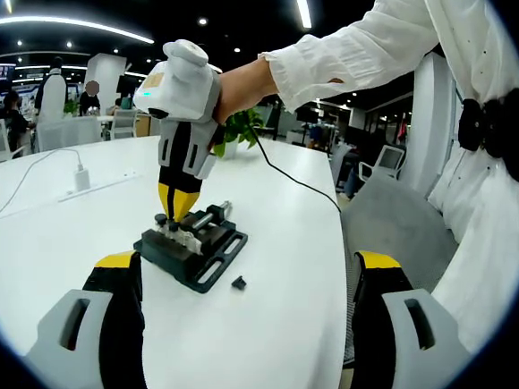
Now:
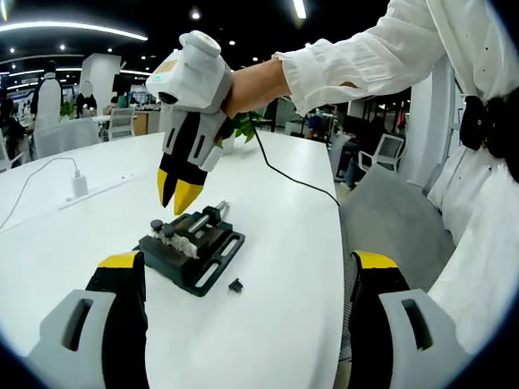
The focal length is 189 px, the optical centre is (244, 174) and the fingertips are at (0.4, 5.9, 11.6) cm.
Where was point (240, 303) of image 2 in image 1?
[243, 300]
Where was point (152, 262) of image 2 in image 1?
[154, 257]
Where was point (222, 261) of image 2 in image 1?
[225, 259]
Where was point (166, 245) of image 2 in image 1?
[170, 239]
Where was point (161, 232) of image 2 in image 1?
[165, 226]
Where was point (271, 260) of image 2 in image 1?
[274, 260]
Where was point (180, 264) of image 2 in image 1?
[183, 258]
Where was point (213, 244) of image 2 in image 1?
[215, 242]
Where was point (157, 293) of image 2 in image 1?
[159, 288]
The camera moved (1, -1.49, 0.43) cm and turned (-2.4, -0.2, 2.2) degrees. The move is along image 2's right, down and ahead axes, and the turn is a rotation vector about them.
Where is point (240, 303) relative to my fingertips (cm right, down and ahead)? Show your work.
Same point in image 1: (243, 300)
Lens distortion: too large to triangulate
Depth by eye ≈ 19.9 cm
Right of the camera ≈ -0.4 cm
Down from the camera ≈ 16.4 cm
From the fingertips = (right, down, depth) − fingertips = (-0.4, 16.4, 19.9) − (0.4, 5.9, 11.6) = (-0.8, 10.5, 8.3) cm
Between the fingers? no
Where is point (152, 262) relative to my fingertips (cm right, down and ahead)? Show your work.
Same point in image 1: (154, 257)
Lens distortion: too large to triangulate
Depth by eye ≈ 21.7 cm
Right of the camera ≈ -12.5 cm
Down from the camera ≈ 12.1 cm
From the fingertips = (right, down, depth) − fingertips = (-12.5, 12.1, 21.7) − (0.4, 5.9, 11.6) = (-12.9, 6.2, 10.1) cm
Between the fingers? no
